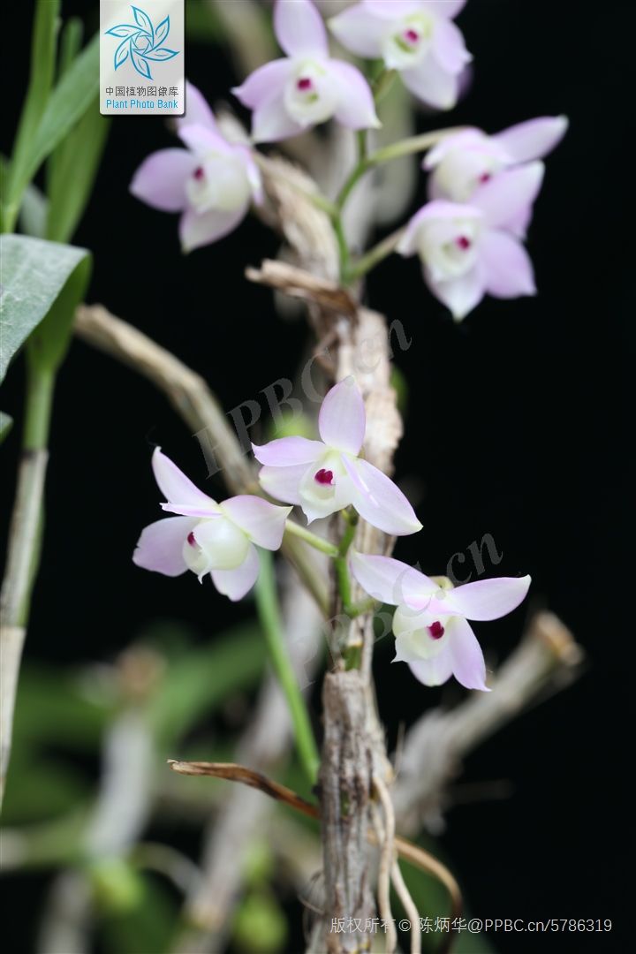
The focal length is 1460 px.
The vector from the flower petal at pixel (488, 597) to the spot at pixel (181, 170) has a length of 0.123 meters.
In this image, the depth of the orchid flower at pixel (438, 617) is roughly 0.238 meters.
Looking at the spot at pixel (474, 276) and the flower petal at pixel (488, 597), what sits nearer the lens is the flower petal at pixel (488, 597).
